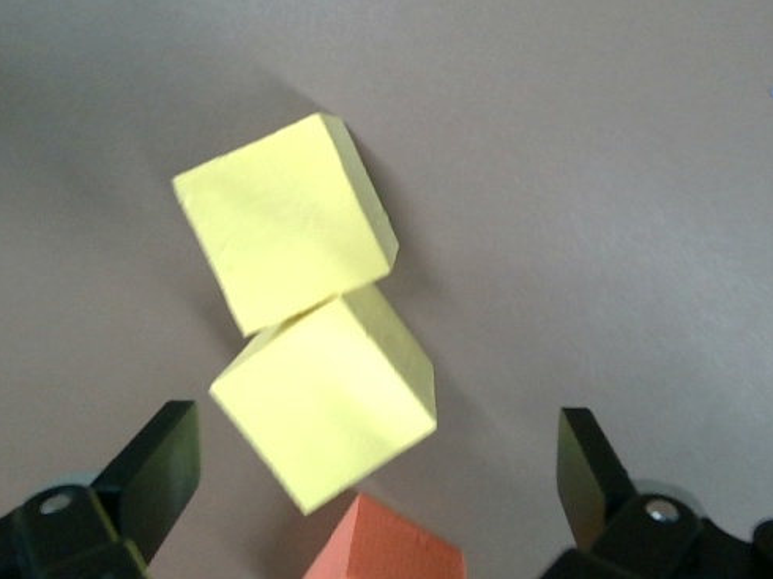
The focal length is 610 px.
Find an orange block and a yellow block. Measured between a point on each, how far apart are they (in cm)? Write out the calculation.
Orange block: at (373, 543), depth ≈ 26.5 cm
Yellow block: at (327, 393), depth ≈ 21.9 cm
Difference across the image ≈ 8.1 cm
Depth difference = 26.5 − 21.9 = 4.6 cm
Straight-line distance = √(difference across the image² + depth difference²) = √(8.1² + 4.6²) = 9.3 cm
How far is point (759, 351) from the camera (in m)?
0.281
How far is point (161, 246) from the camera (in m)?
0.279
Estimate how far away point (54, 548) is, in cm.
9.2
